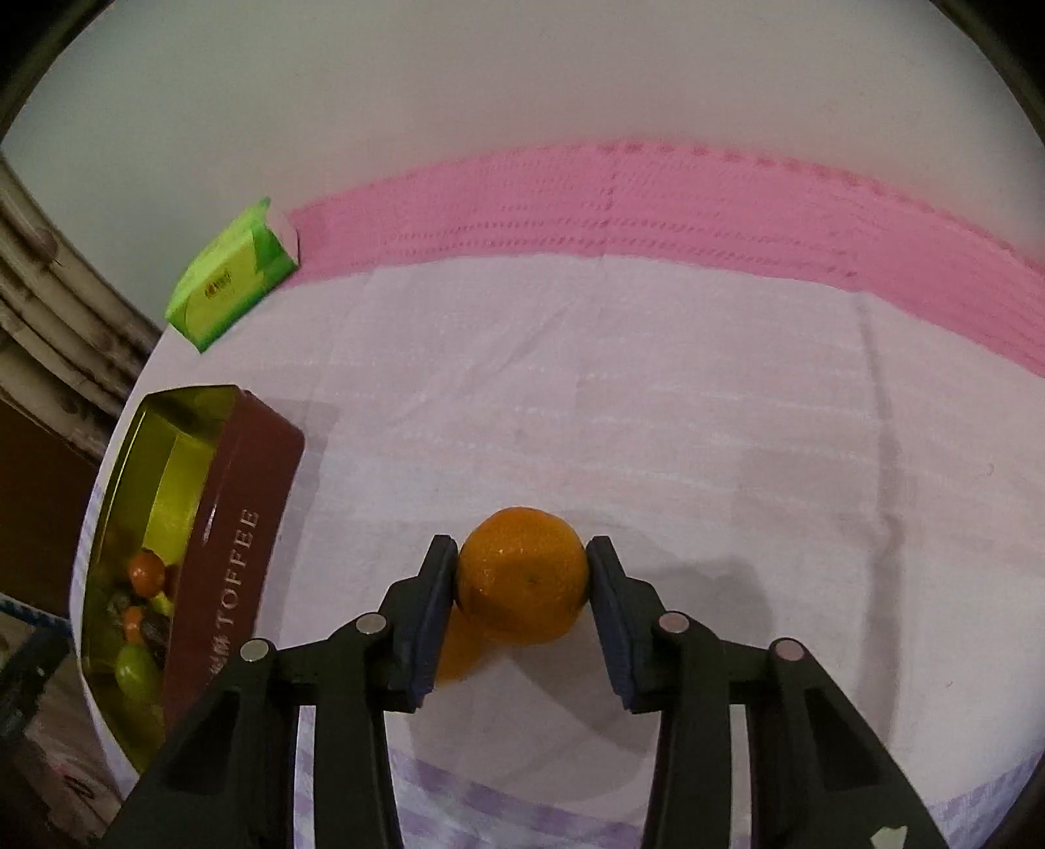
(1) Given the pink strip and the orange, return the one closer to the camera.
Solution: the orange
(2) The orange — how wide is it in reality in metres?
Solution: around 0.035m
